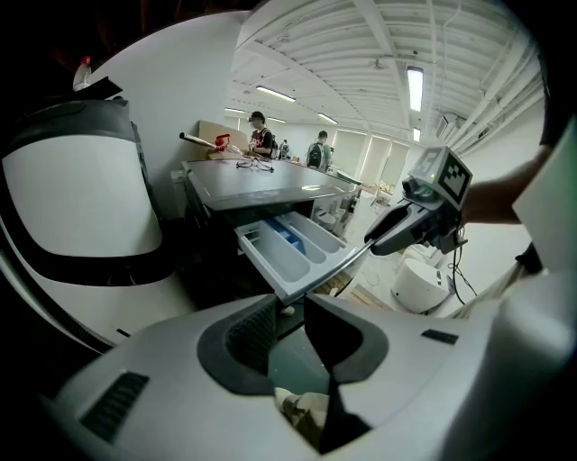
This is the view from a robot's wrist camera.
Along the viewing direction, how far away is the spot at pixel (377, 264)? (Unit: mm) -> 1968 millimetres from the camera.
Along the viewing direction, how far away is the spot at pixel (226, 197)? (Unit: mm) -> 220 millimetres from the camera.
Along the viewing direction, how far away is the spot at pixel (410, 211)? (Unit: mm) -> 169 millimetres from the camera.
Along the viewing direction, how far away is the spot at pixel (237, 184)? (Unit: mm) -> 293 millimetres from the camera.
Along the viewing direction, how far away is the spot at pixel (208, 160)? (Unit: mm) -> 526 millimetres from the camera.
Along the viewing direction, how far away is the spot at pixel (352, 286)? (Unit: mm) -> 1521 millimetres from the camera.
